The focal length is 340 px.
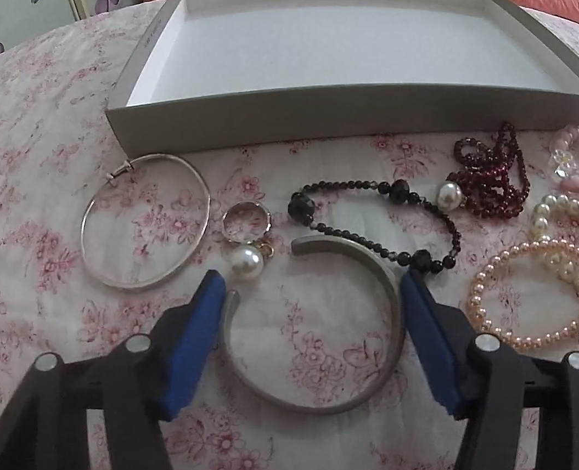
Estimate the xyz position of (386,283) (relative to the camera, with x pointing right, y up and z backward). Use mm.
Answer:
(36, -19, -124)

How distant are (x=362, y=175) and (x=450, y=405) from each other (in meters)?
0.11

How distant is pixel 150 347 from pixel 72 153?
160mm

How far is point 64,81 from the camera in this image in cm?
22.2

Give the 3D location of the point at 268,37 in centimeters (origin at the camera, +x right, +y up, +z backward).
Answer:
(-1.9, 14.9, -22.4)

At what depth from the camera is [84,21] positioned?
0.30 meters

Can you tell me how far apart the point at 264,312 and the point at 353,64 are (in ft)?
0.55

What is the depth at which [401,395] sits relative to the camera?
104mm

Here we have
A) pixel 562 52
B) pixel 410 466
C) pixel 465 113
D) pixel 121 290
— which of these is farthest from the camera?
pixel 562 52

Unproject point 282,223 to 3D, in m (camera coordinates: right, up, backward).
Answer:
(-0.003, 0.005, -0.143)

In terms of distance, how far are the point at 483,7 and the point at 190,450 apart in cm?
42.6

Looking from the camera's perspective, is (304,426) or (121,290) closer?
(304,426)

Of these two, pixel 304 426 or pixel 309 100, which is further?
pixel 309 100

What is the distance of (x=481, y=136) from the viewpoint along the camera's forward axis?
16.4cm

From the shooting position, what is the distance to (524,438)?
0.09 meters

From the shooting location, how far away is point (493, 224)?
0.14 m

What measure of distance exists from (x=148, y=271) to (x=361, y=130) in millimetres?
120

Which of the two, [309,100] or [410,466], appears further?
[309,100]

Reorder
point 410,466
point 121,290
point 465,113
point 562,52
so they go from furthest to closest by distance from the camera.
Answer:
point 562,52, point 465,113, point 121,290, point 410,466

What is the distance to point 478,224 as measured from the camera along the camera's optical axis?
13.6 centimetres

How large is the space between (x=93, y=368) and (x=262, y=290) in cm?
7.0

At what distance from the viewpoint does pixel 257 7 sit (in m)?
0.25

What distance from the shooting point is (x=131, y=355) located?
72 mm
